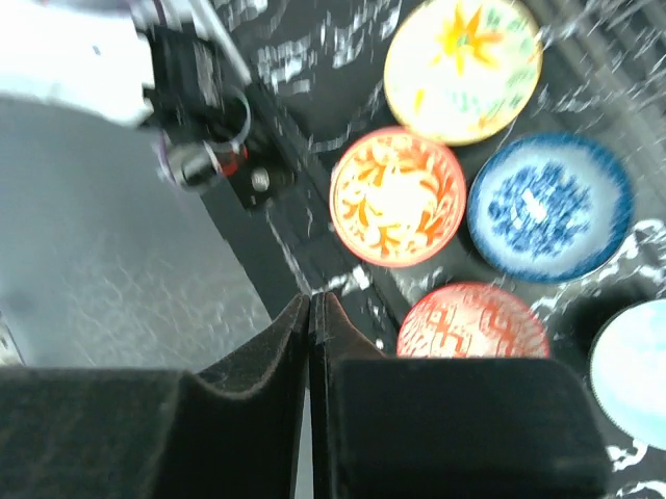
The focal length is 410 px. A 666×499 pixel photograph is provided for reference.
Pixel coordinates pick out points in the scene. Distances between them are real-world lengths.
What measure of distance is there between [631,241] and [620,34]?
0.574ft

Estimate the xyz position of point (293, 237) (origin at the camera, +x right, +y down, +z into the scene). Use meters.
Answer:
(-0.043, -0.017, 0.441)

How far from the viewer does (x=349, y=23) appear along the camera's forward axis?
1.353ft

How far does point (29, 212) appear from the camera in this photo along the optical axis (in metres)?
0.561

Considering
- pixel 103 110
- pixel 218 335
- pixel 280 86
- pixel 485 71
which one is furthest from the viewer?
pixel 218 335

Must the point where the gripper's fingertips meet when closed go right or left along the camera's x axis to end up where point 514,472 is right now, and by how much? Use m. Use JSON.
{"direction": "right", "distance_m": 0.021}

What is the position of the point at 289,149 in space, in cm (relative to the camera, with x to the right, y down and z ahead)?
(-4.7, -11.2, 43.9)

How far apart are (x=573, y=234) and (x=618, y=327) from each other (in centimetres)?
8.1

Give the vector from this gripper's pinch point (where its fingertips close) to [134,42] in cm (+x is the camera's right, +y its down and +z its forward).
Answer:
(-13.6, -16.9, 14.3)

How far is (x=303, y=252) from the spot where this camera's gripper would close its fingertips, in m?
0.291

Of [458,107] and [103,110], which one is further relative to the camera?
[458,107]

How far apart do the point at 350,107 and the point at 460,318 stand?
0.235m

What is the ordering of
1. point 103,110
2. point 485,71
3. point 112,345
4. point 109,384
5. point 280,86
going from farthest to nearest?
point 112,345 > point 280,86 > point 485,71 > point 103,110 > point 109,384

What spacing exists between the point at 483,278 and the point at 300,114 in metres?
0.249

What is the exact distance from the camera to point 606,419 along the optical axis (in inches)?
14.00

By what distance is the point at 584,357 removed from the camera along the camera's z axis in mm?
359

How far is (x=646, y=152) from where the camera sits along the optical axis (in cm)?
33.9

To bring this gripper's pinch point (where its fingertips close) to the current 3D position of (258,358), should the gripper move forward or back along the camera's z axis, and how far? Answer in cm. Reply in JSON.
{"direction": "back", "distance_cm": 6.6}

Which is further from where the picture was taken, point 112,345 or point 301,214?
point 112,345

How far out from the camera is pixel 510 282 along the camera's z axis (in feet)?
1.233

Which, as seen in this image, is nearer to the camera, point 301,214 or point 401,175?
point 401,175

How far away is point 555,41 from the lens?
356 millimetres

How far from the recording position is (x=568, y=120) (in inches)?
14.01

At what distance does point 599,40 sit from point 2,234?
75.6 centimetres

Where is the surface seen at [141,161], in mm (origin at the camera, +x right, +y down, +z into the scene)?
(-236, -113, 499)

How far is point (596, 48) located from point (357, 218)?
0.826 ft

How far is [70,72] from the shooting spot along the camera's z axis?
0.885 ft
